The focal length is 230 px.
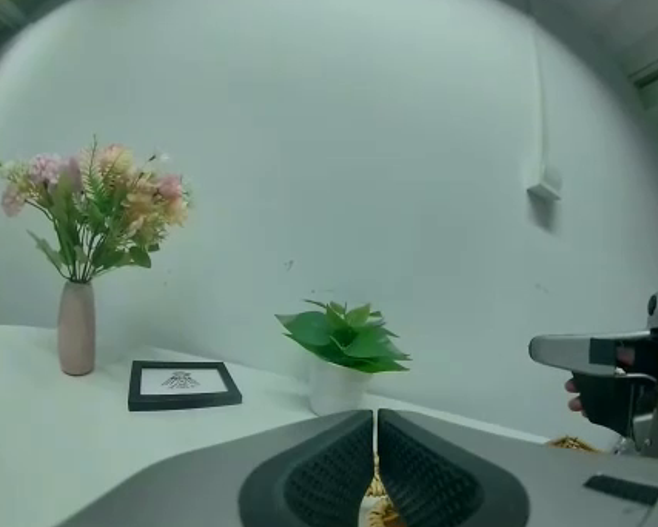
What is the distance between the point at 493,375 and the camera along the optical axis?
1.399 ft

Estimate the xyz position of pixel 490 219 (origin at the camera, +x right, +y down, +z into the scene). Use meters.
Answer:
(0.365, -0.114, 0.459)

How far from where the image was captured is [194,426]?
244 mm

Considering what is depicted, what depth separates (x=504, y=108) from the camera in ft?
1.586

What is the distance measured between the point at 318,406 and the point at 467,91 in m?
0.798

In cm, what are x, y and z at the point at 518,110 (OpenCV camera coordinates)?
(50.8, -46.9, 48.4)

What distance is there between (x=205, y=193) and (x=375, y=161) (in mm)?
356

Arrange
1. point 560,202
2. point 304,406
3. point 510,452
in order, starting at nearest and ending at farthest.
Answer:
point 510,452
point 304,406
point 560,202

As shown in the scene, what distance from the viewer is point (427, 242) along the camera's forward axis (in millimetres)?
457

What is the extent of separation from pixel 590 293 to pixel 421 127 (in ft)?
2.292

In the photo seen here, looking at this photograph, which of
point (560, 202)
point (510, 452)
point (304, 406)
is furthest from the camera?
point (560, 202)

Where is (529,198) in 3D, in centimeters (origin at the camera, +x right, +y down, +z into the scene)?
(49.9, -19.0, 46.2)

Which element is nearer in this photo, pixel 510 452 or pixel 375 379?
pixel 510 452

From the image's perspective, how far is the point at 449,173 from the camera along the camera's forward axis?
469mm

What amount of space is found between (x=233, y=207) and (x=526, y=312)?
0.710 m

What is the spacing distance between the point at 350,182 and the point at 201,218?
0.312 metres

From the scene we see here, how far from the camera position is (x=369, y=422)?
8.4 centimetres

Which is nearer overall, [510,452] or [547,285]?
[510,452]

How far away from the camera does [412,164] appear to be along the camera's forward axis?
1.547ft

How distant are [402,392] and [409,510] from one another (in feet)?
1.428

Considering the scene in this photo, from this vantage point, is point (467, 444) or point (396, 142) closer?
point (467, 444)

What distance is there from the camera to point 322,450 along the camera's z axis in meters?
0.060

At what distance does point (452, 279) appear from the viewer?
45.0 cm
